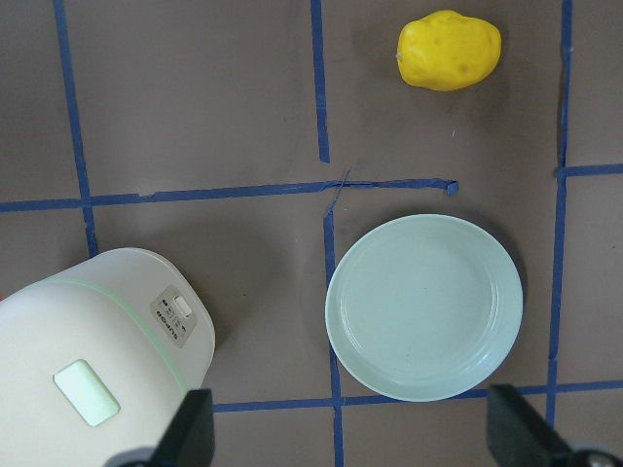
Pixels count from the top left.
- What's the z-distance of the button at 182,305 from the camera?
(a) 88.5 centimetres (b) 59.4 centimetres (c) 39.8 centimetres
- (c) 39.8 centimetres
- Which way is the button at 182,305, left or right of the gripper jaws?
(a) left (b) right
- (a) left
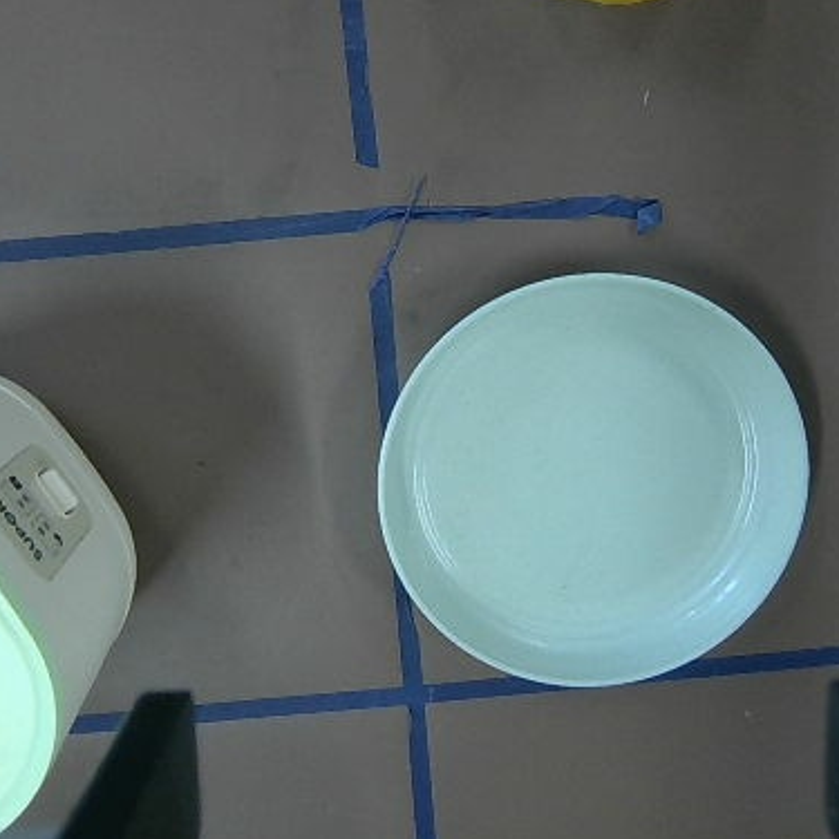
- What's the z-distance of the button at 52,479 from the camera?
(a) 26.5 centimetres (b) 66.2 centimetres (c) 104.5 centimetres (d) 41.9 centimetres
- (d) 41.9 centimetres
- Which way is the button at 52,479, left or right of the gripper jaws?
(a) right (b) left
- (b) left
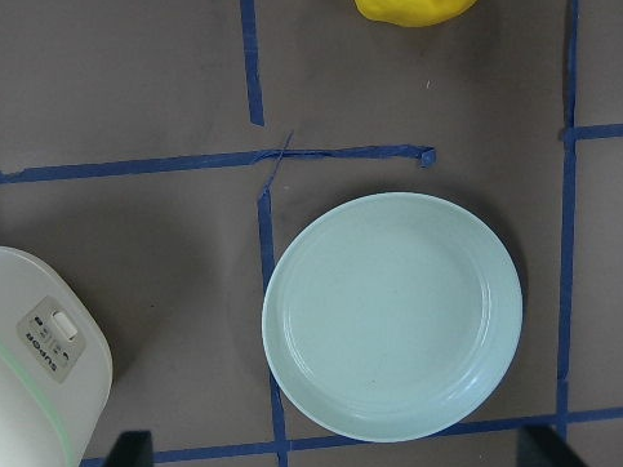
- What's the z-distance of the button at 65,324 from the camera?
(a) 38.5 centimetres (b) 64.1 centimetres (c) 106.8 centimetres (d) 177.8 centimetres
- (a) 38.5 centimetres
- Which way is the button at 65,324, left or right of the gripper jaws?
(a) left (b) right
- (a) left
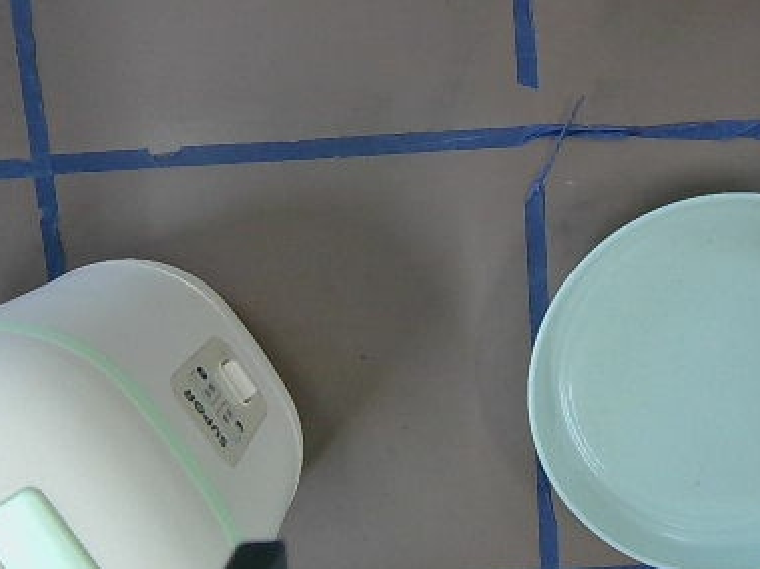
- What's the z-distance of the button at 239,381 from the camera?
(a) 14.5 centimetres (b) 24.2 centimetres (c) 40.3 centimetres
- (c) 40.3 centimetres
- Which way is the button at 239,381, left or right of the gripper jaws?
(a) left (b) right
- (a) left
